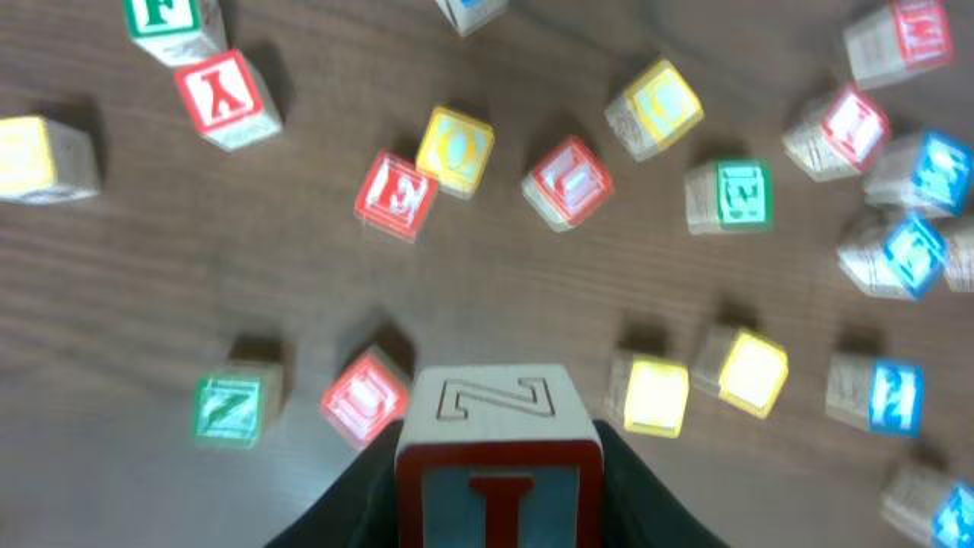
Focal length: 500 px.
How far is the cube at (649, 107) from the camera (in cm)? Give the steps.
Actual span ≈ 3.5 cm
Endpoints: (632, 83), (675, 141)
Apparent span = √((675 − 632)² + (141 − 83)²) = 72 px
Distance = focal length × actual span ÷ apparent span = 500 × 3.5 ÷ 72 = 24.3 cm
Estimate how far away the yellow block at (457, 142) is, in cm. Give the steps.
Actual span ≈ 3.5 cm
Endpoints: (441, 186), (467, 117)
Apparent span = √((467 − 441)² + (186 − 117)²) = 74 px
Distance = focal length × actual span ÷ apparent span = 500 × 3.5 ÷ 74 = 23.6 cm
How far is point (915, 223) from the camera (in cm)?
25.6
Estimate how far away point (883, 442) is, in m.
0.292
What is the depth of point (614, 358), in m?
0.271
